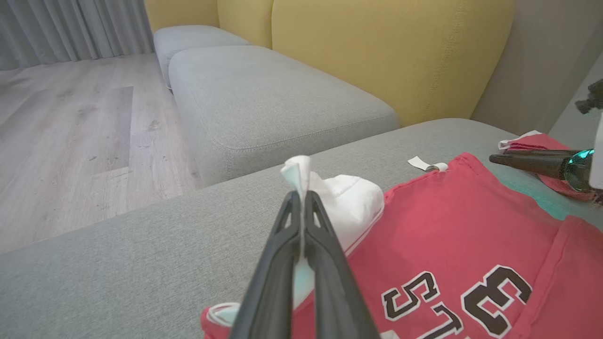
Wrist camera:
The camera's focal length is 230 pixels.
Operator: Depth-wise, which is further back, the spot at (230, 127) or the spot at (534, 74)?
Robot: The spot at (534, 74).
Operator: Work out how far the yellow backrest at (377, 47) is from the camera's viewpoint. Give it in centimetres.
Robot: ~74.1 cm.
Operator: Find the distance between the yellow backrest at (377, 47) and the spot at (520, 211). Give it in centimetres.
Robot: ~65.7 cm.
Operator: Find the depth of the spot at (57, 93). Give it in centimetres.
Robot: ~163.2 cm.
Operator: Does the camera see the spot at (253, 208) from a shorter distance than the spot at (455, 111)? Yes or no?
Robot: Yes.
